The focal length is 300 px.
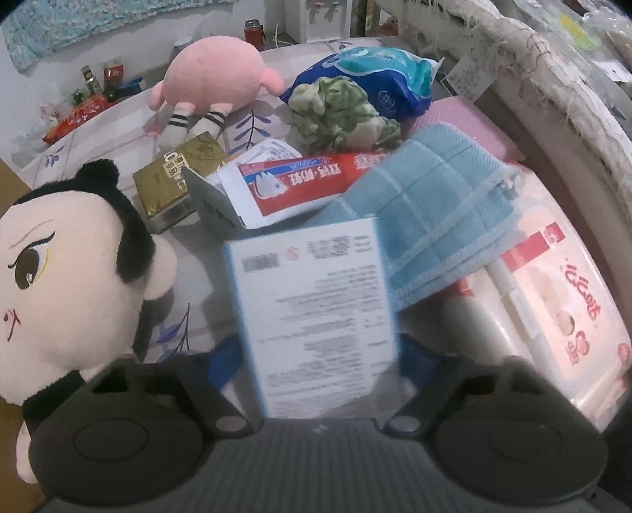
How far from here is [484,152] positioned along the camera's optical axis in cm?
13.2

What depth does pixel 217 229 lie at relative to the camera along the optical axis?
19.1cm

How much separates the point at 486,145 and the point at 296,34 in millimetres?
1413

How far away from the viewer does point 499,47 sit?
6.38 inches

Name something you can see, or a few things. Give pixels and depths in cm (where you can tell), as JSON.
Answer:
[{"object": "doll", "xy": [59, 276]}, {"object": "wipes pack", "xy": [553, 308], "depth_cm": 12.5}, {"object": "toothpaste", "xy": [307, 182], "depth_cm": 15.5}, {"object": "green cloth", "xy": [336, 115], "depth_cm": 17.1}, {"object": "box", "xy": [311, 316], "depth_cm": 12.4}, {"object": "rolled blanket", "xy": [553, 79]}]

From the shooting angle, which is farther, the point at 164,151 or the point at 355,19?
the point at 355,19

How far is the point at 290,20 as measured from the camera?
108.3 cm

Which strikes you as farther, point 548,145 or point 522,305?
point 548,145

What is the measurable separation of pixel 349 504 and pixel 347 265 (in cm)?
9.7

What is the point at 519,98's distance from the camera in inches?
6.58

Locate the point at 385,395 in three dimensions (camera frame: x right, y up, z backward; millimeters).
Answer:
(30, -58, -120)

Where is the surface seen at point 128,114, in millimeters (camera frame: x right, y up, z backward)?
(-260, 206, -303)

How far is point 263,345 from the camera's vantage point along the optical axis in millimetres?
123

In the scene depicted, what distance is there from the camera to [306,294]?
0.407ft

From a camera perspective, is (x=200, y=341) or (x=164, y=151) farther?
(x=164, y=151)

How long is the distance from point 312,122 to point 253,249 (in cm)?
10.5

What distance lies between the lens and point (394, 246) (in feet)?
0.460

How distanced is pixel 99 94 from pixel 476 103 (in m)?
1.555
